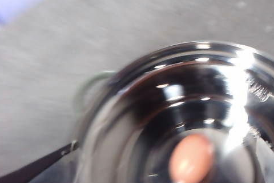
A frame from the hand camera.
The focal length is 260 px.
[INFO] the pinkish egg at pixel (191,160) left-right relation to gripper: Right.
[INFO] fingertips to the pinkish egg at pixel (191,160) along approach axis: 113 millimeters.
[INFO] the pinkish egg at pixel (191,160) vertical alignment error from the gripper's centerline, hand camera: Down: 85 millimeters.
